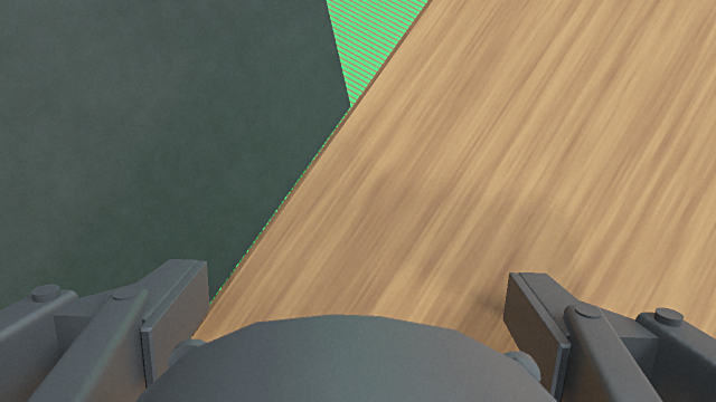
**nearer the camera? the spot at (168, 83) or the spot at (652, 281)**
The spot at (652, 281) is closest.

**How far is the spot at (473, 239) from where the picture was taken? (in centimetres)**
Approximately 12.2 centimeters.

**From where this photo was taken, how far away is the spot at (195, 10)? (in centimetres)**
The depth is 51.8 centimeters.

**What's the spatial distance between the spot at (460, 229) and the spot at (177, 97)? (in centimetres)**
Somewhere around 52.9 centimeters.

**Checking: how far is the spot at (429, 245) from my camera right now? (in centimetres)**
12.3 centimeters or so.

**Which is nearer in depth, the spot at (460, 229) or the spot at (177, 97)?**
The spot at (460, 229) is nearer the lens.

